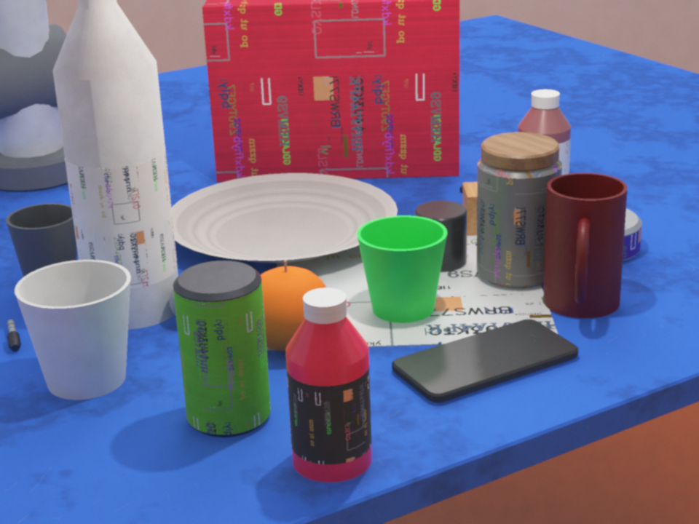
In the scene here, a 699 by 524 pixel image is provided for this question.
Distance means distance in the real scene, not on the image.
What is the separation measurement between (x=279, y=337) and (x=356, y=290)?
6.28 inches

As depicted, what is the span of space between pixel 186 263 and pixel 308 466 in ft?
1.35

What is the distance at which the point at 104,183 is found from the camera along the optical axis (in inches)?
40.65

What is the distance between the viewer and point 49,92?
55.51 inches

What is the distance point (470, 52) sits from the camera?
1.95 m

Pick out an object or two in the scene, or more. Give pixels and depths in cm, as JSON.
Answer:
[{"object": "jar", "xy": [514, 207], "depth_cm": 109.8}, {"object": "can", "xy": [223, 348], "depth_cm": 88.3}]

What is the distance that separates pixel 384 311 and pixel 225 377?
0.23 meters

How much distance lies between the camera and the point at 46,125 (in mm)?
1431

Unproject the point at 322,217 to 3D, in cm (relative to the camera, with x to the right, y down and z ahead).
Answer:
(-2.9, -4.8, 130.6)

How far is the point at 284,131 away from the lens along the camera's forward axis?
1.41 meters

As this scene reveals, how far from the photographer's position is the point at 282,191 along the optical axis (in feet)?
4.46

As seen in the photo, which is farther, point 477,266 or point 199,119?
point 199,119

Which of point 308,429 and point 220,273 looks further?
point 220,273

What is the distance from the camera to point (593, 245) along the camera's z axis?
104.8cm

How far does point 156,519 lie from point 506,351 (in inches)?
13.26

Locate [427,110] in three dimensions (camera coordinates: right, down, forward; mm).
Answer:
(91, -175, 1393)

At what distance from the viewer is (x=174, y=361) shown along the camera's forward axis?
1033 millimetres

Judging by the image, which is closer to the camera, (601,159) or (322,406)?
(322,406)
